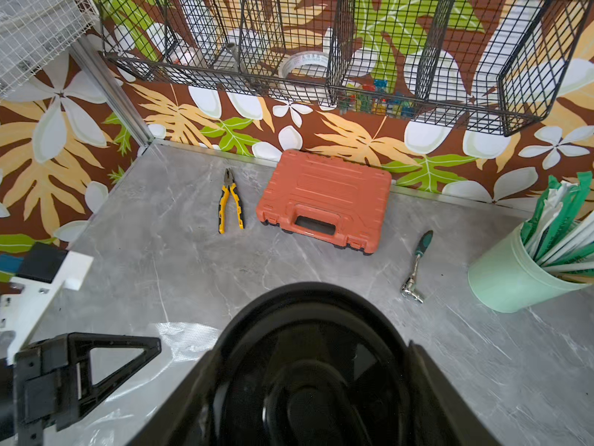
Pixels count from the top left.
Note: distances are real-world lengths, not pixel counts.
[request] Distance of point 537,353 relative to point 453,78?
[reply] Close to 45.9 centimetres.
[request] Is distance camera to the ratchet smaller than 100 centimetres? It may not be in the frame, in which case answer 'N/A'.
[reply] Yes
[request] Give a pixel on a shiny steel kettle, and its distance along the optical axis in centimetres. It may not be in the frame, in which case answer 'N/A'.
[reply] N/A
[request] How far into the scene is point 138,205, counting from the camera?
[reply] I'd estimate 64.4 centimetres.
